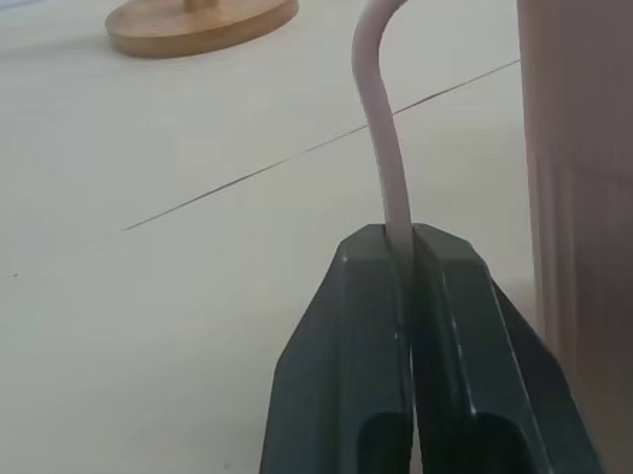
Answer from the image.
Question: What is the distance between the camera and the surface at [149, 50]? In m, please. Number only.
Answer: 0.367

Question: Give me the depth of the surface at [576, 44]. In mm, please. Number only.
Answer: 72

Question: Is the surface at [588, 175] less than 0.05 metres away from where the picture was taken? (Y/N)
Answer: N

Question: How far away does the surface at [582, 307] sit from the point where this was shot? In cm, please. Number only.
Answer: 8.6

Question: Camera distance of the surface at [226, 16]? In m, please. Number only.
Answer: 0.368

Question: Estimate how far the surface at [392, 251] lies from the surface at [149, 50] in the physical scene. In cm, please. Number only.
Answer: 32.8

